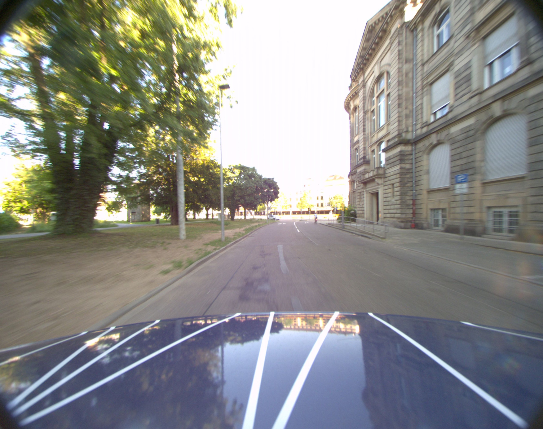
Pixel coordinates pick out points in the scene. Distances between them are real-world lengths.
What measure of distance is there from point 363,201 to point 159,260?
1984 cm

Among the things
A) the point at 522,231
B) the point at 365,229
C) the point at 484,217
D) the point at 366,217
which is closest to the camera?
the point at 522,231

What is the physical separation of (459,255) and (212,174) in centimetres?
2012

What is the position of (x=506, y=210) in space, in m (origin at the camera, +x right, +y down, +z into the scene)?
(11.08, -0.28, 9.02)

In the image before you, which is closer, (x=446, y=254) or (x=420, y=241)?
(x=446, y=254)

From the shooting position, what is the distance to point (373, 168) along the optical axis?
20032mm

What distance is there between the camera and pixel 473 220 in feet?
33.5

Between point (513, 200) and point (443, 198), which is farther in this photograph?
point (443, 198)

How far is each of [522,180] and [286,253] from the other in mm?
10794

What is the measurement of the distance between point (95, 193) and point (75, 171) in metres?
1.96

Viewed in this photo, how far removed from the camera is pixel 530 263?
6076 mm

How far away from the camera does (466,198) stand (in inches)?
416

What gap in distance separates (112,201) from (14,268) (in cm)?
648

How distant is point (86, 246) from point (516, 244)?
60.9 feet

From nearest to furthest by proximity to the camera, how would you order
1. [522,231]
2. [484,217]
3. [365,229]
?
1. [522,231]
2. [484,217]
3. [365,229]

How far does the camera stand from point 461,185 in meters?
9.30

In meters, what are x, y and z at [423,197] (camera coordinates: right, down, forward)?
(10.81, -1.40, 13.70)

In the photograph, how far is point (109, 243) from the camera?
8.90 meters

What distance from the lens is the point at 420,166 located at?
13.9m

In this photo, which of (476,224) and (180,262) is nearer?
(180,262)

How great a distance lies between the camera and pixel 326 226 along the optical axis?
24.6 meters

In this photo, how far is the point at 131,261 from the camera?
6414 mm

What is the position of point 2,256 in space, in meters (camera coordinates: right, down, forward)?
(-8.96, 1.31, 6.33)
